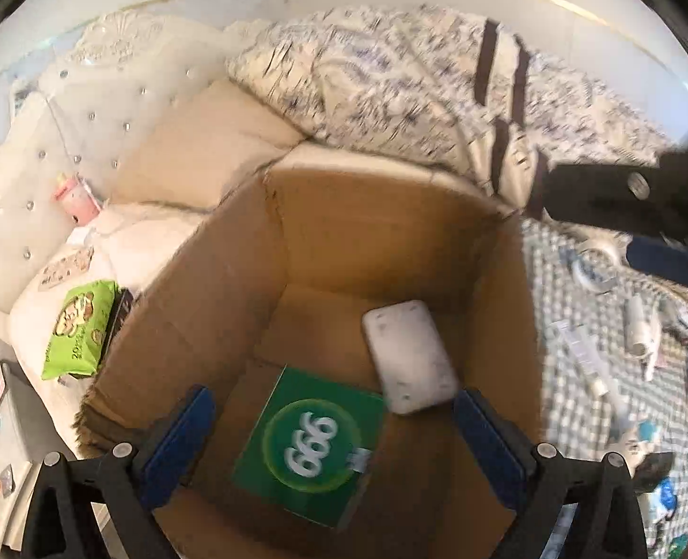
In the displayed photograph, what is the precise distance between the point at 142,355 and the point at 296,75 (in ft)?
1.905

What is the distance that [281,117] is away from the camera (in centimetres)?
56.8

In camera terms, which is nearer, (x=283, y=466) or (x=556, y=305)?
(x=283, y=466)

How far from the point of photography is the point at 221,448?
0.213 m

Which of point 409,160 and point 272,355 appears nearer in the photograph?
point 272,355

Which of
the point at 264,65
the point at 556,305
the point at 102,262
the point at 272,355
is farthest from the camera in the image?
the point at 264,65

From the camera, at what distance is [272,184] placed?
244mm

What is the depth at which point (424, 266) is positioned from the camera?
26.2 centimetres

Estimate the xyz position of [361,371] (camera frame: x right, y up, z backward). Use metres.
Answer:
(0.016, -0.085, -0.260)

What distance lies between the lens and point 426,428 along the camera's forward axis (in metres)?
0.222

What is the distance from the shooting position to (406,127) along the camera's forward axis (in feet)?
1.503

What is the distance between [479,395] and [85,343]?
331mm

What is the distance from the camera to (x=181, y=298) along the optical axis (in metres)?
0.174

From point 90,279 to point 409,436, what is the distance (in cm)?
55.2

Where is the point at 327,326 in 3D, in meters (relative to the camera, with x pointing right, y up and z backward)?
(-0.017, -0.048, -0.294)

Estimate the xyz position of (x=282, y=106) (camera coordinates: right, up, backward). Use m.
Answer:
(-0.126, 0.374, -0.538)

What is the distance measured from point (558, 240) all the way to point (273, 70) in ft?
2.069

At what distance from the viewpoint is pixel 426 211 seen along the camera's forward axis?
0.735 feet

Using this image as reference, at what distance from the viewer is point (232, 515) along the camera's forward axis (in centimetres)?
17.1

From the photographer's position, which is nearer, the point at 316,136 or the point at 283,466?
the point at 283,466

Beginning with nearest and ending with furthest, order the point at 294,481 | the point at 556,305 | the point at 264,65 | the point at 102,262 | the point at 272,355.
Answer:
1. the point at 294,481
2. the point at 272,355
3. the point at 556,305
4. the point at 102,262
5. the point at 264,65

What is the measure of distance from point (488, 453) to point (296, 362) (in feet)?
0.721

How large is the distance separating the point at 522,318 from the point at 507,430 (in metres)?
0.097
